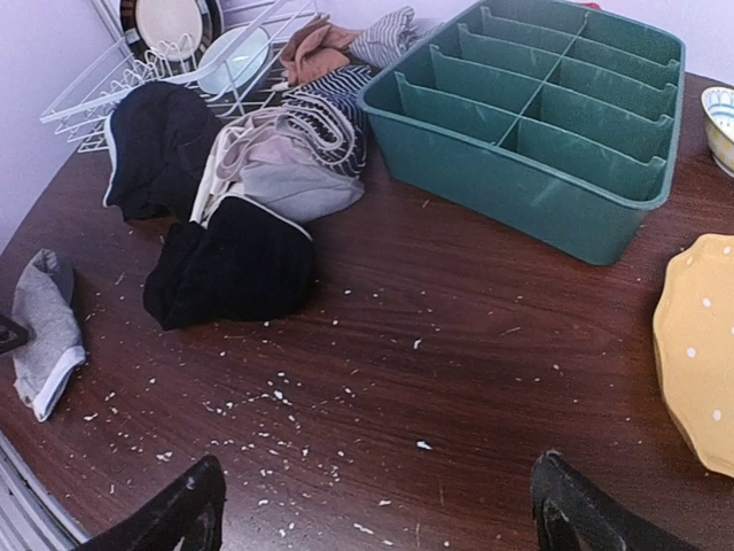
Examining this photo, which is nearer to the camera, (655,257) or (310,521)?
(310,521)

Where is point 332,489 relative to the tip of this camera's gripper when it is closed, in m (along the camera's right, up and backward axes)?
(-0.027, -0.080, -0.125)

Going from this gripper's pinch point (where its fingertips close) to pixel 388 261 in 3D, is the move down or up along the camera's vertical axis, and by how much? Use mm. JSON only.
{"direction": "up", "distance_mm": 64}

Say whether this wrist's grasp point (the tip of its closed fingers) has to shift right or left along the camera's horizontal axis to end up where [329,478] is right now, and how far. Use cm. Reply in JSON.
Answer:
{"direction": "left", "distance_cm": 2.9}

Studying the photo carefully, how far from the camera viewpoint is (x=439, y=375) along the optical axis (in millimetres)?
244

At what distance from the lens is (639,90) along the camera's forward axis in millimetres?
266

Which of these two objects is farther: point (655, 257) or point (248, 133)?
point (248, 133)

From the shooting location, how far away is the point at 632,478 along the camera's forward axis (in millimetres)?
180

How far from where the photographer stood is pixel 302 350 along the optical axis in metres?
0.273

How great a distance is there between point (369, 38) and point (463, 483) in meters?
0.484

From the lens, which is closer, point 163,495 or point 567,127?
point 163,495

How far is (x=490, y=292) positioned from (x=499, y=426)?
95mm

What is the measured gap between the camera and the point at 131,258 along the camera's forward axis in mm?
363

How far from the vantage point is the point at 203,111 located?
0.325m

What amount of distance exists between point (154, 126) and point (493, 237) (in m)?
0.342

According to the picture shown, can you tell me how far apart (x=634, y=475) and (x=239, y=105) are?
48.2 cm

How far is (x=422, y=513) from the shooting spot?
0.656 ft

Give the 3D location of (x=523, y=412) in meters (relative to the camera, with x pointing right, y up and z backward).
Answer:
(0.094, -0.087, -0.220)

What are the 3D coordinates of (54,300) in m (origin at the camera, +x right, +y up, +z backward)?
(-0.340, -0.029, -0.320)

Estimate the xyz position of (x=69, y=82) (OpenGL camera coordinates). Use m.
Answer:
(-0.580, 0.365, -0.525)

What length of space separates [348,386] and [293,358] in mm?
46

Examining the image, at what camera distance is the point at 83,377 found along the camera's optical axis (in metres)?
0.296

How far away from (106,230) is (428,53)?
16.48 inches

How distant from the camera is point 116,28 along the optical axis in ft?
1.868

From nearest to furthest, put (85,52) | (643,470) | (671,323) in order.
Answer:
(643,470)
(671,323)
(85,52)

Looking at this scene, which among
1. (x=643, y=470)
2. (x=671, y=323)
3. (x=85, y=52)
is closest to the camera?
(x=643, y=470)

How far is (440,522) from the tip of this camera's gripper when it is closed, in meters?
0.143
